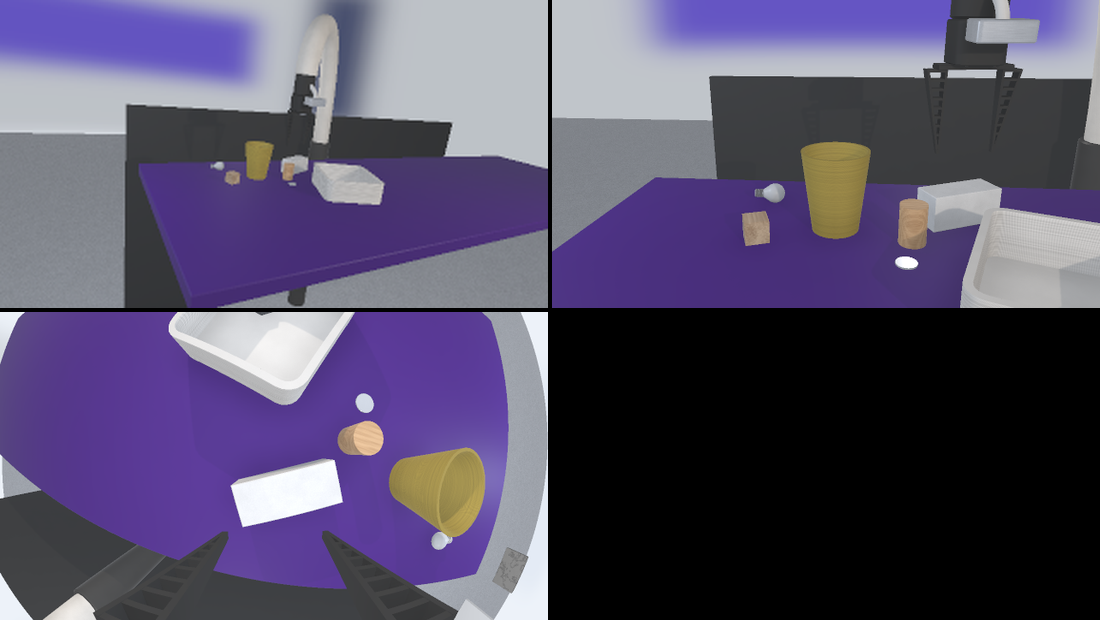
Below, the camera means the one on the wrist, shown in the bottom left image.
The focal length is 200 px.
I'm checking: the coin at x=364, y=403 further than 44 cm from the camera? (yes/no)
No.
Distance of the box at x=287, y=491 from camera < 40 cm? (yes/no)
Yes.
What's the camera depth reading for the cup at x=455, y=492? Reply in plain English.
Seen from the camera, the cup at x=455, y=492 lies at a depth of 16 cm.
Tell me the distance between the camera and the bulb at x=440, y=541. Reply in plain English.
Looking through the camera, the bulb at x=440, y=541 is about 20 cm away.
